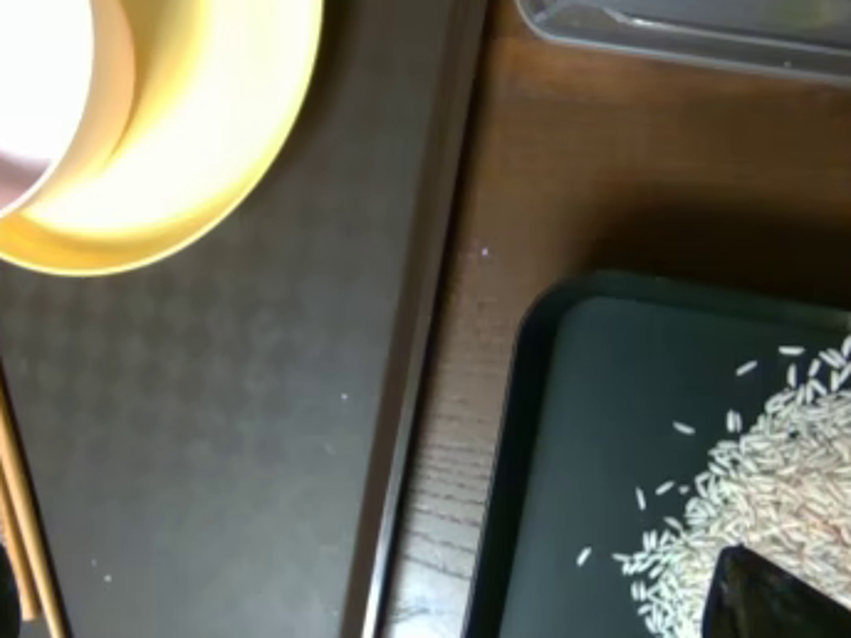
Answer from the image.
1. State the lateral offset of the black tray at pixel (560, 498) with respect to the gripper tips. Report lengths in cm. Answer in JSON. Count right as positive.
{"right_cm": 6.9}
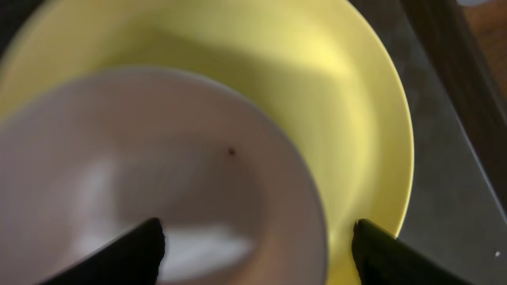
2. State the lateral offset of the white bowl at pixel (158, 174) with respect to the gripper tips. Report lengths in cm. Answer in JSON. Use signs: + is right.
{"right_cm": -4.2}
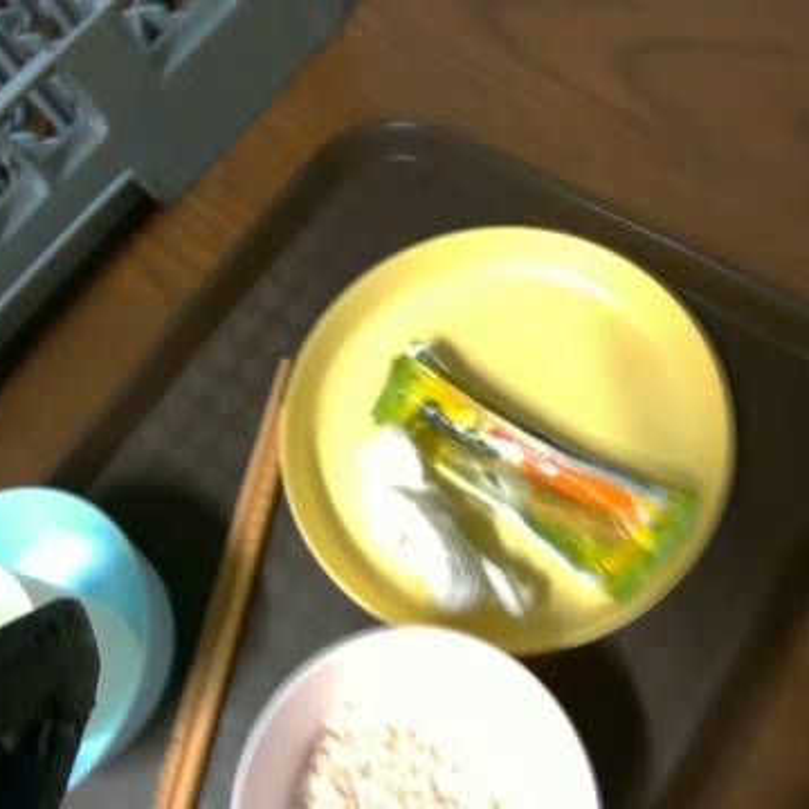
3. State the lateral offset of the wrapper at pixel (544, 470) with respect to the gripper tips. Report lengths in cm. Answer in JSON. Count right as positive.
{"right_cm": 4.0}
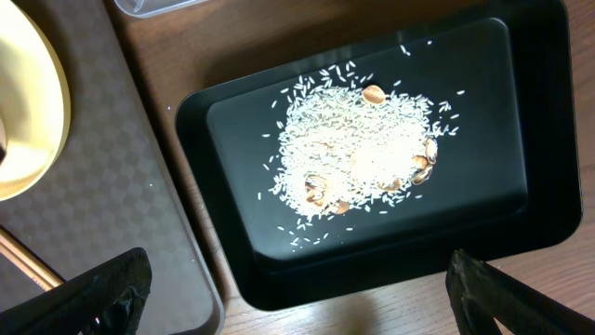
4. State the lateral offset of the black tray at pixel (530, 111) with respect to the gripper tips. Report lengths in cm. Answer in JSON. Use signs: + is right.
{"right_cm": 18.2}
